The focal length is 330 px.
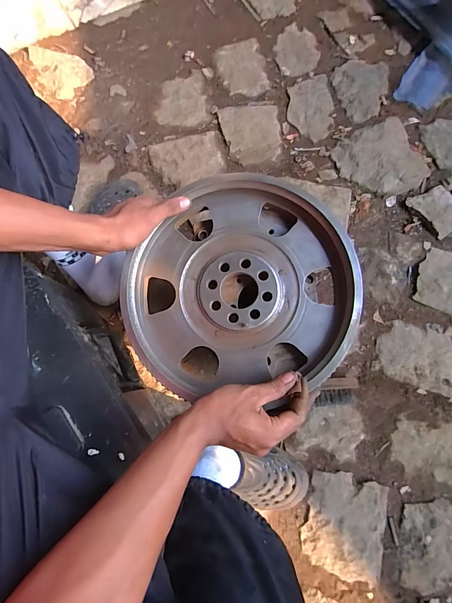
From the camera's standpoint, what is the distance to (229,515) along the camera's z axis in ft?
1.436

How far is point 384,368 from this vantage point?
71.4 cm

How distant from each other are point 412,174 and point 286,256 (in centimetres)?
52.9

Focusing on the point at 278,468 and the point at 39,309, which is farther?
the point at 278,468

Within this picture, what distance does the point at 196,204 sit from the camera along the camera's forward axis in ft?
1.556

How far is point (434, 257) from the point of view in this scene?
2.480 feet

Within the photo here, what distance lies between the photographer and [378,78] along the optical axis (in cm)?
83.6

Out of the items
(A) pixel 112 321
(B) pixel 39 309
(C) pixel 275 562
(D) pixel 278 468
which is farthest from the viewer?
(A) pixel 112 321

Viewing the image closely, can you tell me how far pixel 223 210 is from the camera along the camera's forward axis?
47.2 cm

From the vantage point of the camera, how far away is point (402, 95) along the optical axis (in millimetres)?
811

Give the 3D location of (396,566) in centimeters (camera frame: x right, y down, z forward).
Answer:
(31.8, 49.4, 62.5)

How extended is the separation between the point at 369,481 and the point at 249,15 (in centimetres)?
117.3

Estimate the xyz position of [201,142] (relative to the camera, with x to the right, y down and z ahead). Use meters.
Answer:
(-0.058, -0.376, 0.793)

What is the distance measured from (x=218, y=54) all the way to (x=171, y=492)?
987mm

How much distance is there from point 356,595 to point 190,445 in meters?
0.562

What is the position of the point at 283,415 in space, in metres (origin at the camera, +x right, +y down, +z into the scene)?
(0.066, 0.130, 0.383)

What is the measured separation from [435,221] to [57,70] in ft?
3.151

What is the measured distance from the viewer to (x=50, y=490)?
33.0 centimetres

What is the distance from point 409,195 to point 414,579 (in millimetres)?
786

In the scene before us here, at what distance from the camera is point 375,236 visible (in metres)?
0.778

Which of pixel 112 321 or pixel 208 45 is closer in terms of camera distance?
pixel 112 321

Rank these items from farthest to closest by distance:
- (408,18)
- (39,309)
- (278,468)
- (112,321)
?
(408,18), (112,321), (278,468), (39,309)

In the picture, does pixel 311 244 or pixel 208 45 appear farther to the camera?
pixel 208 45
